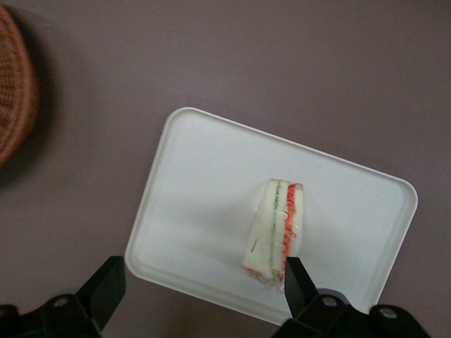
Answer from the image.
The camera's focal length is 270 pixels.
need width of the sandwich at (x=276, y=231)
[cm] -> That'd be about 6.8 centimetres.
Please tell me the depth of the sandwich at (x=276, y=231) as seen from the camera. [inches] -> About 13.7 inches.
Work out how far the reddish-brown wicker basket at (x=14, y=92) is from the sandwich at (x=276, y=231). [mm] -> Roughly 410 millimetres in a straight line.
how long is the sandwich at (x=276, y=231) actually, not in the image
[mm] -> Around 141 millimetres, longest side.
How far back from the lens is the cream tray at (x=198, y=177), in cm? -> Roughly 40.2 centimetres from the viewpoint.
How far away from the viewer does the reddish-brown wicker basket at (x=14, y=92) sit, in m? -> The depth is 0.384 metres.
